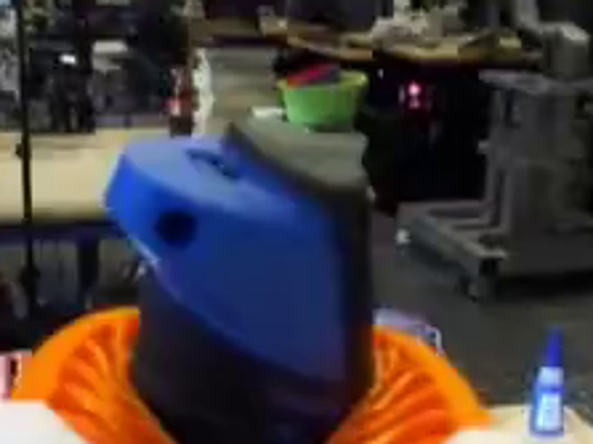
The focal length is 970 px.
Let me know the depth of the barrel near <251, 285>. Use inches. 5.6 in
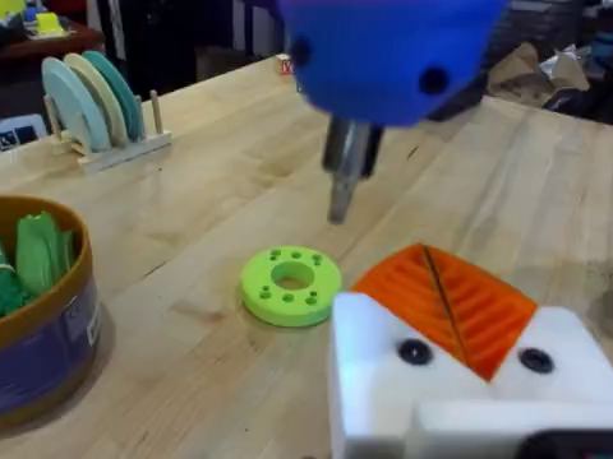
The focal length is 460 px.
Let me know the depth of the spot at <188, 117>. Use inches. 28.2 in
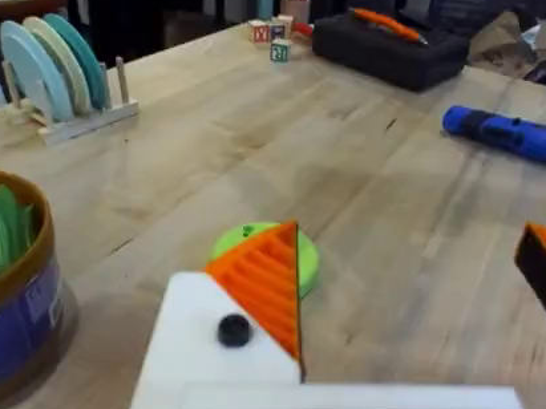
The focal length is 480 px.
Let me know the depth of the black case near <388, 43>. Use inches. 31.1 in
